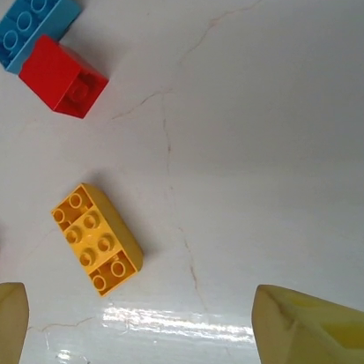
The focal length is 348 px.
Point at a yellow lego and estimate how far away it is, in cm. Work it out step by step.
Pixel: (96, 239)
Edge pixels: (69, 194), (126, 279)
Apparent size = √((126 − 69)² + (279 − 194)²) = 102 px
Actual size ≈ 6.1 cm
Depth = focal length × actual size / apparent size = 348 × 6.1 / 102 = 20.8 cm
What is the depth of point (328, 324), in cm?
7.1
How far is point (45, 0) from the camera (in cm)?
22.8
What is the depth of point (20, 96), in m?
0.259
